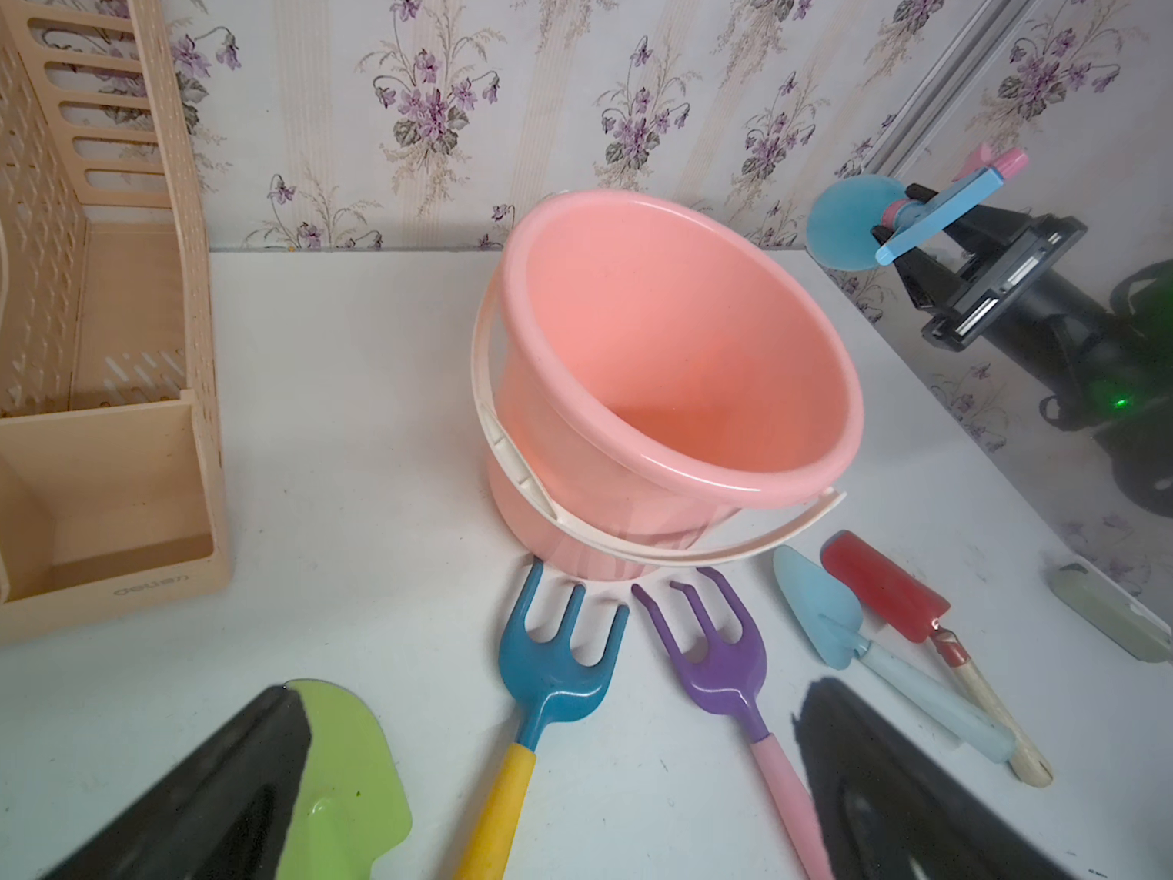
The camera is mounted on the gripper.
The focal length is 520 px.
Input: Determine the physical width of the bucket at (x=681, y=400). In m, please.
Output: Maybe 0.220 m.
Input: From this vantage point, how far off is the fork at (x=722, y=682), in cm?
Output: 34.7 cm or so.
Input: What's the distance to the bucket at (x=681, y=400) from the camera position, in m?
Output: Close to 0.421 m.
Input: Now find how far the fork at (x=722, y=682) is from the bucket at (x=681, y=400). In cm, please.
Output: Looks like 19.3 cm.
